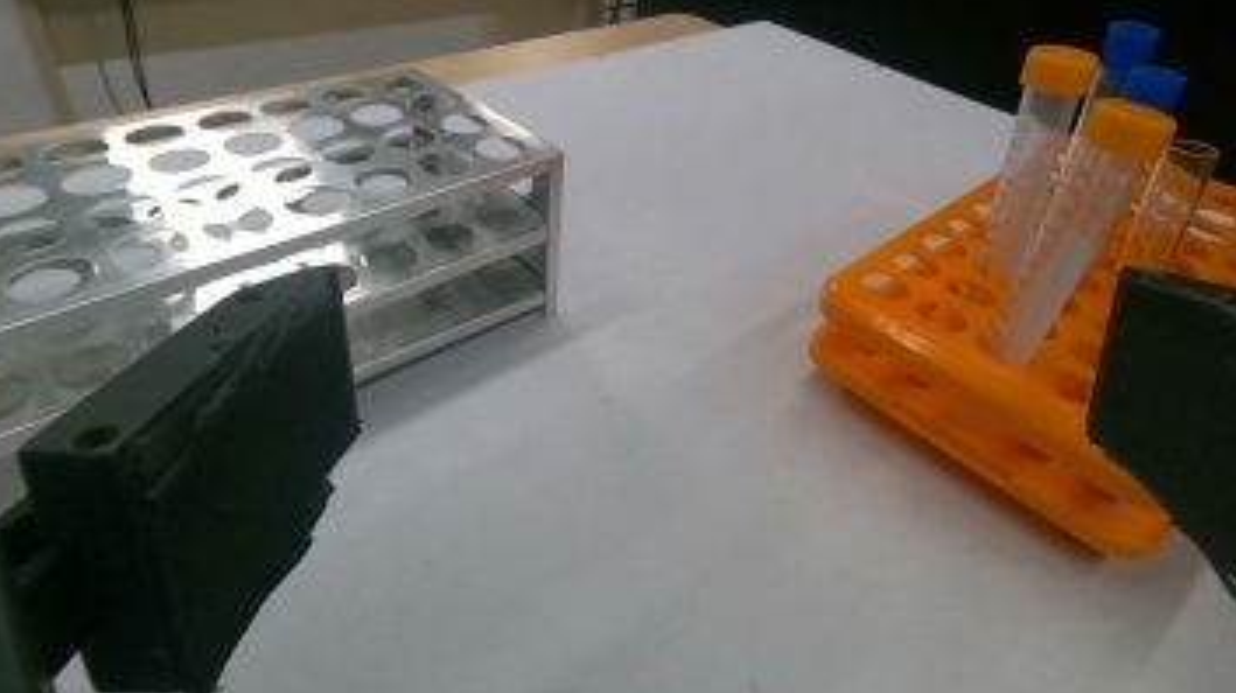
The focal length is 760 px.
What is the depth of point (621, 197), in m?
0.404
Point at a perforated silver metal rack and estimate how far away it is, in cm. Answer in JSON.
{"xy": [82, 236], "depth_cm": 20.9}
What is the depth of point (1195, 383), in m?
0.079
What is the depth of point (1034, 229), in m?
0.269
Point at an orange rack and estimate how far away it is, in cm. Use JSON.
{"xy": [912, 299], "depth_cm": 26.5}
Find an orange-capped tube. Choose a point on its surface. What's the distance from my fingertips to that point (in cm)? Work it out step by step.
Where the fingertips would meet: at (707, 293), depth ≈ 11.2 cm
Orange-capped tube: at (1059, 68), depth ≈ 23.8 cm
Forward = object depth − fingertip depth = 23.8 − 11.2 = 12.6 cm
Right of the fingertips ≈ 12.2 cm
Down from the fingertips ≈ -6.9 cm
Distance = √(forward² + right² + down²) = √(12.6² + 12.2² + (-6.9)²) = 18.8 cm
